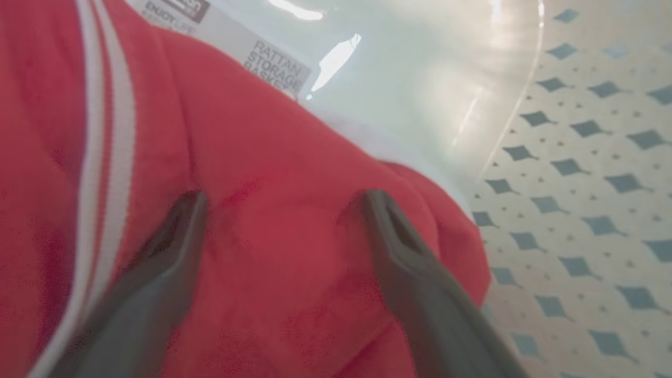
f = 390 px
Q: Pixel column 323, row 38: more than 4in from the lens or not? Write 1 for yes and 0 for no.
A: 1
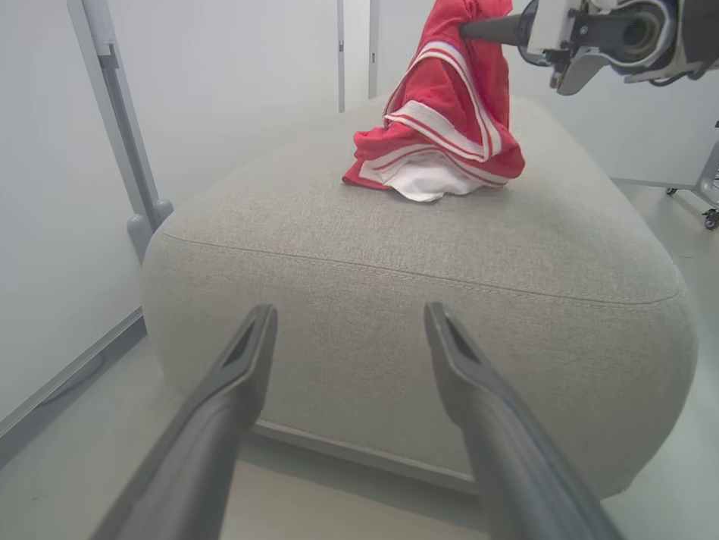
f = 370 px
Q: Pixel column 152, row 114: more than 20in from the lens or not? Write 1 for yes and 0 for no.
A: 1
